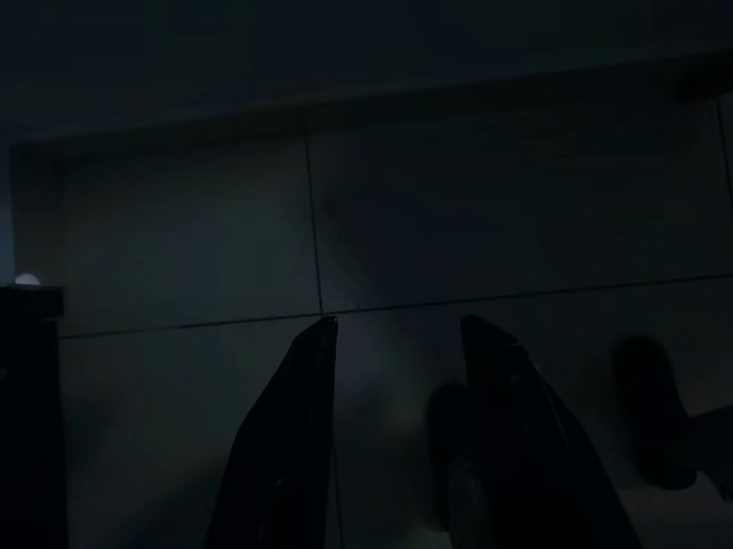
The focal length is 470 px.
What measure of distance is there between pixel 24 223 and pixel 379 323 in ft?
1.61

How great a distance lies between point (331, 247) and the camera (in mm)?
645

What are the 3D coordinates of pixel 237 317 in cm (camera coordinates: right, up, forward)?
(-18.1, -6.1, 65.2)

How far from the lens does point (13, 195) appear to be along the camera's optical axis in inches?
23.59

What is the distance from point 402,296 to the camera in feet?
2.08

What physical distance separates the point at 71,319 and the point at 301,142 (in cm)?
42.2

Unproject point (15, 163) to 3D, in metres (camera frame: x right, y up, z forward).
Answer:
(-0.460, 0.146, 0.606)

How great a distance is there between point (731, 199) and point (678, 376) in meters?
0.24

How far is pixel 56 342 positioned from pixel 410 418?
1.694 ft

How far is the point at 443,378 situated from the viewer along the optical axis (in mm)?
622

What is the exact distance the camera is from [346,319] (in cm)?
63.7

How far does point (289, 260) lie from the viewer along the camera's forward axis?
2.133 feet

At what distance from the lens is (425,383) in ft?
2.04

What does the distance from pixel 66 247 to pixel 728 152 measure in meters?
0.93

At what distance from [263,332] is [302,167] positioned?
0.24m

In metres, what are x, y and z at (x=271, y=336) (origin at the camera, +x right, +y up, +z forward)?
(-0.132, -0.086, 0.646)

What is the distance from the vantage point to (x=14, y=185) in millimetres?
604

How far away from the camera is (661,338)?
23.82 inches
